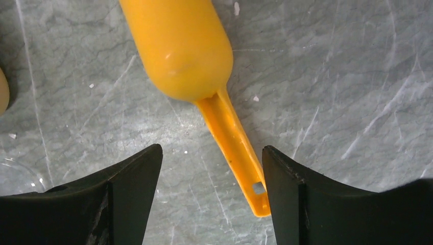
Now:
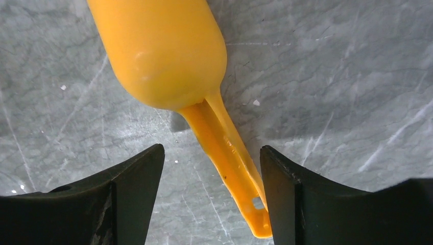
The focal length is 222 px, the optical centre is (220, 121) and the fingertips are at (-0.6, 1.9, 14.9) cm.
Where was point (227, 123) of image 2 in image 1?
[234, 115]
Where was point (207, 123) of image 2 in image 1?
[217, 114]
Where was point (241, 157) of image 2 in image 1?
[244, 146]
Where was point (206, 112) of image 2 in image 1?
[215, 105]
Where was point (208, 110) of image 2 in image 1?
[217, 103]
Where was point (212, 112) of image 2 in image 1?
[222, 104]
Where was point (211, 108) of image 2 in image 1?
[221, 101]
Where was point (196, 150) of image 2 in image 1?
[204, 141]
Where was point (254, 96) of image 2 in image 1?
[254, 93]
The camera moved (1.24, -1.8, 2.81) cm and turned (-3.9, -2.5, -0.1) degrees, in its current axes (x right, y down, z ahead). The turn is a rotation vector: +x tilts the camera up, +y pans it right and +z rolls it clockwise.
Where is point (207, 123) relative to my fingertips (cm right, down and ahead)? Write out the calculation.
Same point in image 1: (217, 114)
Lens distortion: small
Without the rotation = (217, 114) rotated by (3.9, 2.5, 0.1) degrees = (227, 99)
Shift in y = 99 − 123 = -24 px
Pixels from centre = 99 − 121 = -22 px
Depth = (focal length × move down − pixels from centre × move ahead) ÷ shift = (222 × (-1.8) − (-22) × 2.81) ÷ (-24) = (-399.6 − (-61.82)) ÷ (-24) = -337.78 ÷ (-24) = 14.1 cm
Right of the camera = (x − centre x) × depth ÷ focal length = (207 − 220) × 14.1 ÷ 222 = -0.8 cm
Down from the camera = (y − centre y) × depth ÷ focal length = (123 − 121) × 14.1 ÷ 222 = 0.1 cm
Offset = (right, down, depth) − fingertips = (-0.8, 0.1, 14.1) − (-0.6, 1.9, 14.9) = (-0.2, -1.8, -0.8) cm
Between the fingers? maybe
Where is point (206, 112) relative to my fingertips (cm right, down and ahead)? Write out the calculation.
Same point in image 1: (215, 105)
Lens distortion: small
Without the rotation = (215, 105) rotated by (3.9, 2.5, 0.1) degrees = (225, 90)
Shift in y = 90 − 112 = -22 px
Pixels from centre = 90 − 121 = -31 px
Depth = (focal length × move down − pixels from centre × move ahead) ÷ shift = (222 × (-1.8) − (-31) × 2.81) ÷ (-22) = (-399.6 − (-87.11)) ÷ (-22) = -312.49 ÷ (-22) = 14.2 cm
Right of the camera = (x − centre x) × depth ÷ focal length = (206 − 220) × 14.2 ÷ 222 = -0.9 cm
Down from the camera = (y − centre y) × depth ÷ focal length = (112 − 121) × 14.2 ÷ 222 = -0.6 cm
Offset = (right, down, depth) − fingertips = (-0.9, -0.6, 14.2) − (-0.6, 1.9, 14.9) = (-0.3, -2.5, -0.7) cm
Between the fingers? no
